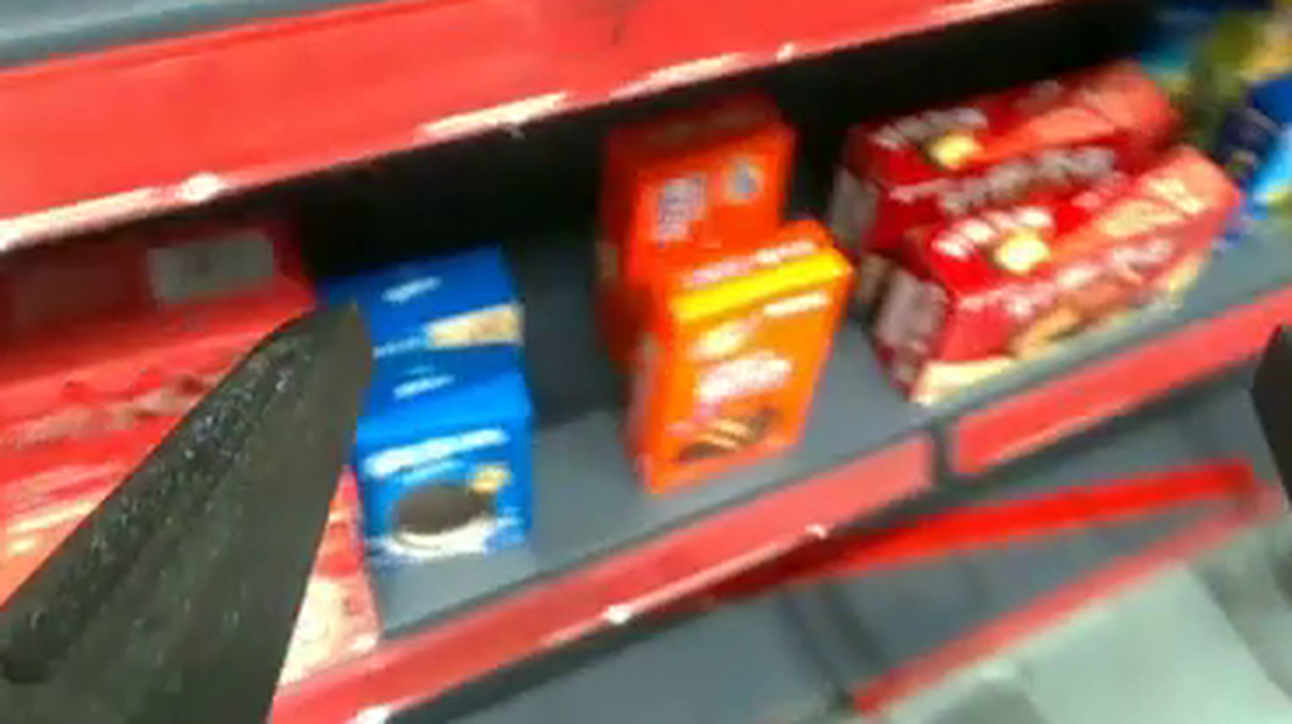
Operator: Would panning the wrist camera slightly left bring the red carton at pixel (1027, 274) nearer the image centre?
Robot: No
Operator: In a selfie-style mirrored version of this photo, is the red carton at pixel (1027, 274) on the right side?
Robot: No
